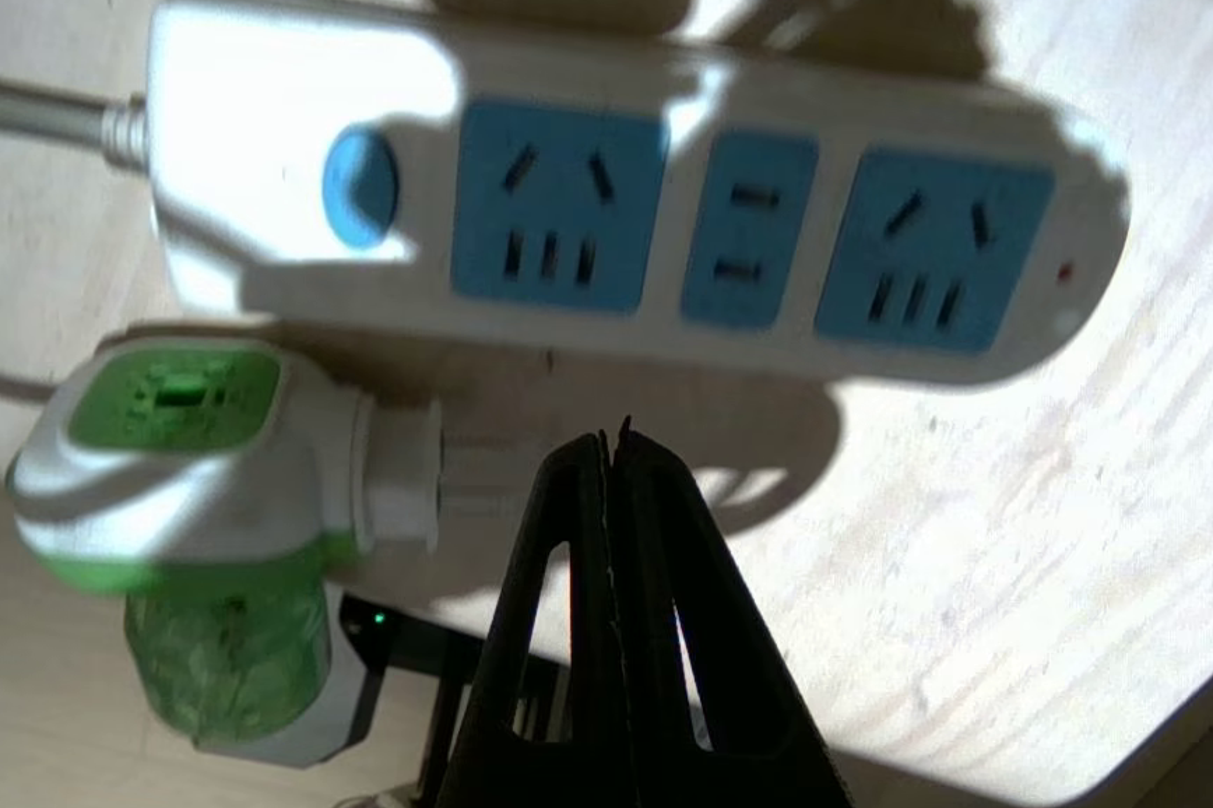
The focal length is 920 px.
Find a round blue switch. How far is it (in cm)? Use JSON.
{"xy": [357, 168], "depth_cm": 15.7}
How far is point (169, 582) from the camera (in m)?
0.167
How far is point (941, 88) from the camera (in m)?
0.160
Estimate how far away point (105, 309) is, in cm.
20.1
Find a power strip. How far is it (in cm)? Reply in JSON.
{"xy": [438, 179], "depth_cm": 15.8}
